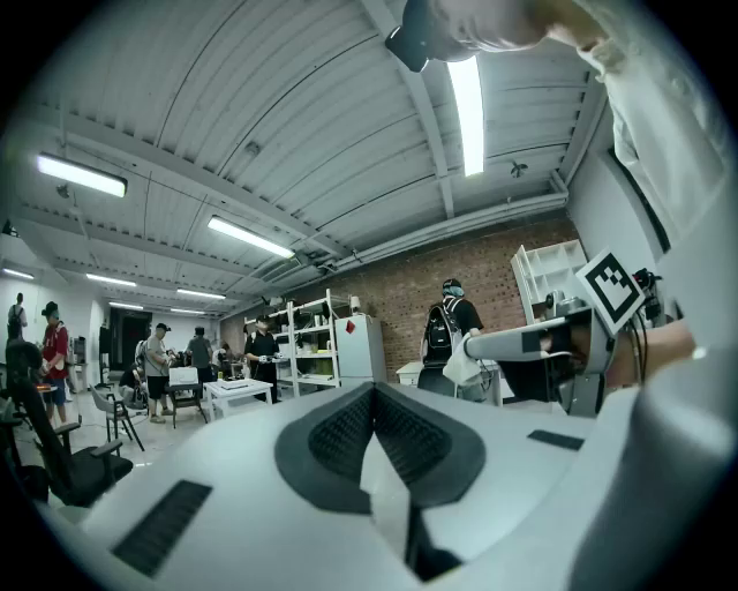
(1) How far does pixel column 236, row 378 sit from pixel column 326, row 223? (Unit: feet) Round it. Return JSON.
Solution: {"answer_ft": 8}
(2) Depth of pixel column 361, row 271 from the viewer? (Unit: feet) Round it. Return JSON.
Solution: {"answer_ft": 10}
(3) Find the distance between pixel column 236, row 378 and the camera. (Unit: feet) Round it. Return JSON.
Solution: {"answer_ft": 5}
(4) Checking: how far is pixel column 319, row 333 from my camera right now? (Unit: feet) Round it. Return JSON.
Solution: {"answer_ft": 11}
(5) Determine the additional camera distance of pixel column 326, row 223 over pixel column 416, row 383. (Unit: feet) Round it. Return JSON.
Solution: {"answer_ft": 2}
